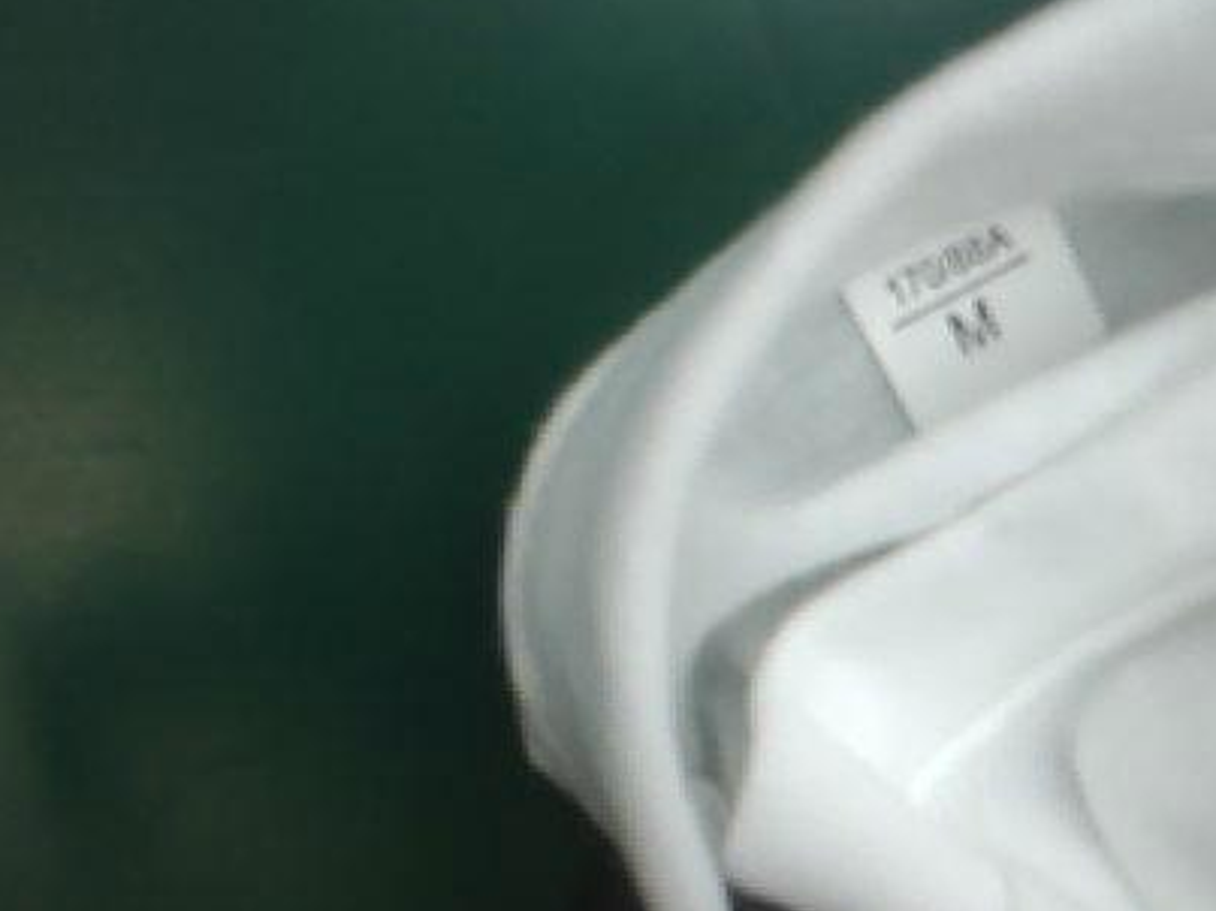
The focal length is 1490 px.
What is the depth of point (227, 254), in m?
0.099
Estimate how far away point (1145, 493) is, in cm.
10.3
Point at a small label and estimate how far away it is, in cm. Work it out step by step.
Location: (985, 306)
Endpoints: (879, 360), (1075, 260)
Size in the image = √((1075 − 879)² + (360 − 260)²) = 220 px
Physical size ≈ 1.5 cm
Distance = focal length × physical size / size in the image = 1490 × 1.5 / 220 = 10.2 cm
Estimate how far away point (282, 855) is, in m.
0.114
